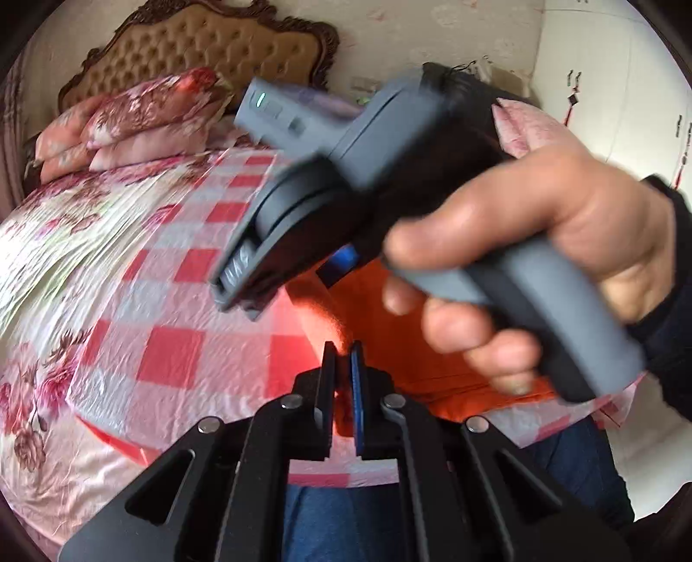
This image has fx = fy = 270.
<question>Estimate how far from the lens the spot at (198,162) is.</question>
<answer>0.77 metres.</answer>
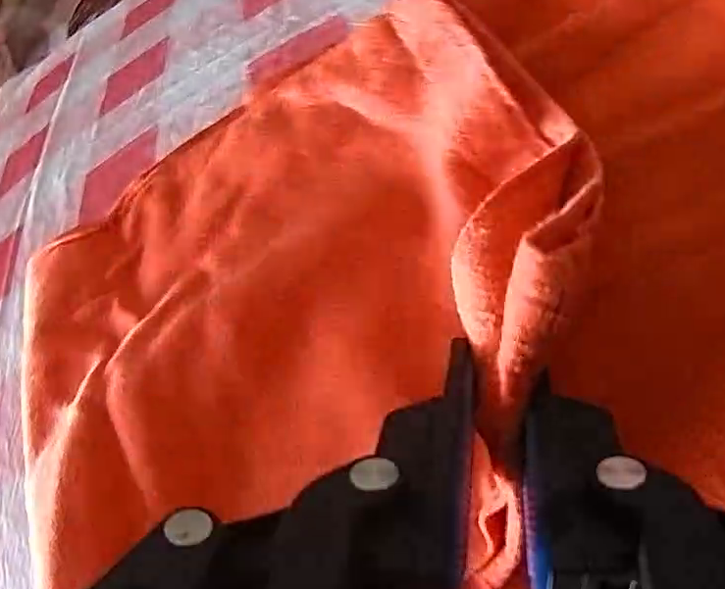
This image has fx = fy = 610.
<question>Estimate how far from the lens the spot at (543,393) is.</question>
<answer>0.10 metres.</answer>
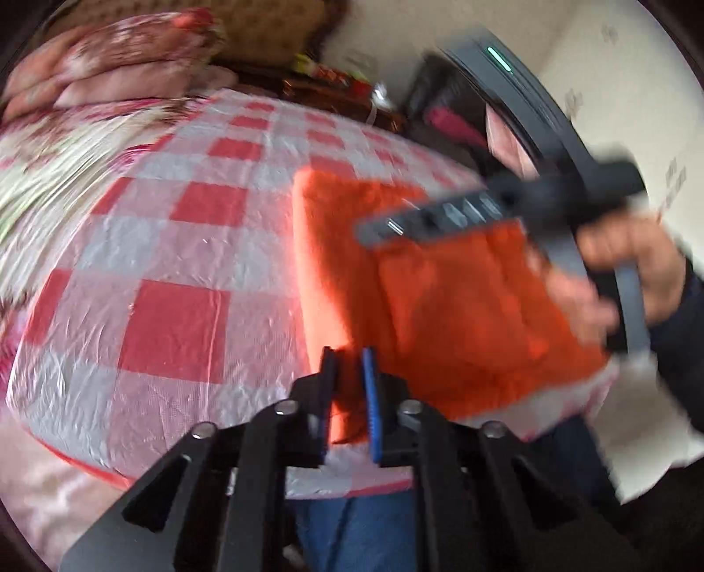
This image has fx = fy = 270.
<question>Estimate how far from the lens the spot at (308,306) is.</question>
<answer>0.14 metres.</answer>
